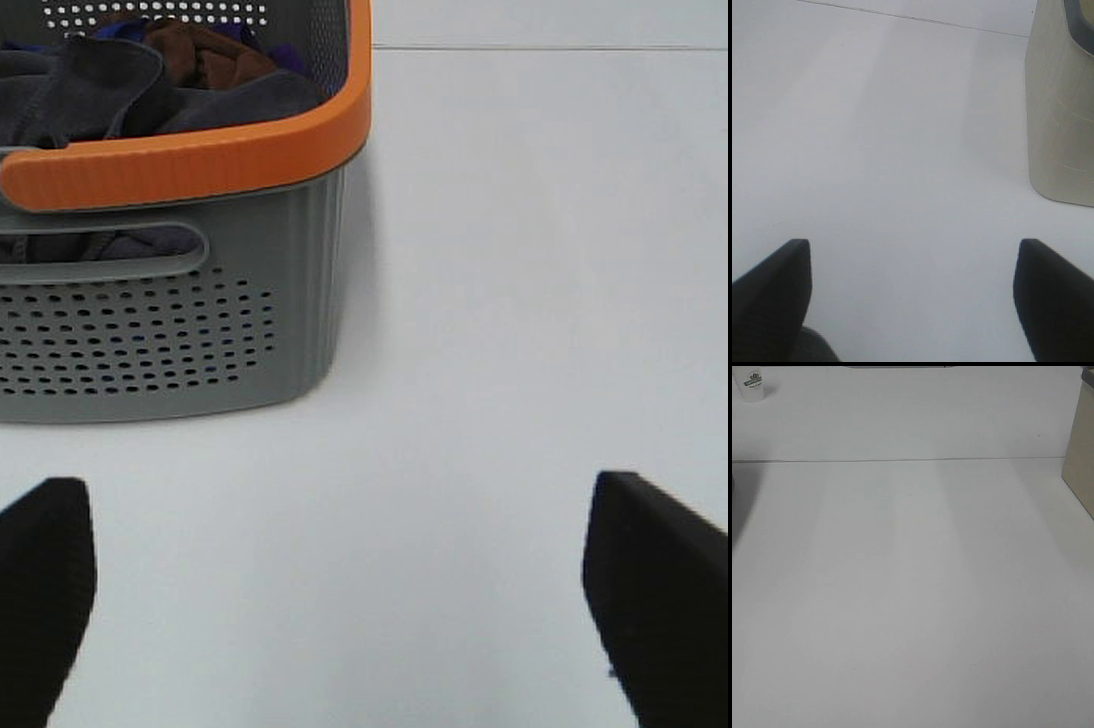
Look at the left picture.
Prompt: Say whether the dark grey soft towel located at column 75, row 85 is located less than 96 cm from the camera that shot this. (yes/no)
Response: yes

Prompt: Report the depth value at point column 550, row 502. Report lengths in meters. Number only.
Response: 0.411

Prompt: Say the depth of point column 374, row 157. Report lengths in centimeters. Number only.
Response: 58.8

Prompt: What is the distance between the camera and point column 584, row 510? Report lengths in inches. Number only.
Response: 16.1

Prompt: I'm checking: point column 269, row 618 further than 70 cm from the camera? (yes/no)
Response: no

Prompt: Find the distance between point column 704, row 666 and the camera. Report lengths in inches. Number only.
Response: 3.6

